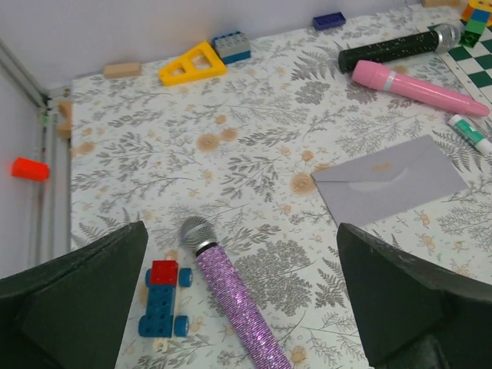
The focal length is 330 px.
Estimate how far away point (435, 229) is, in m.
0.484
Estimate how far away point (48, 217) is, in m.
0.562
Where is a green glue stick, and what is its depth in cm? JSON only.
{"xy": [458, 122], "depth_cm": 55.3}
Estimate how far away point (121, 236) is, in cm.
12.2
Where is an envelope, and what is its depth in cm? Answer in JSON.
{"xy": [372, 187], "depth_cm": 52.2}
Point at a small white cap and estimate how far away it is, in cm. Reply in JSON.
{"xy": [485, 146], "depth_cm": 53.1}
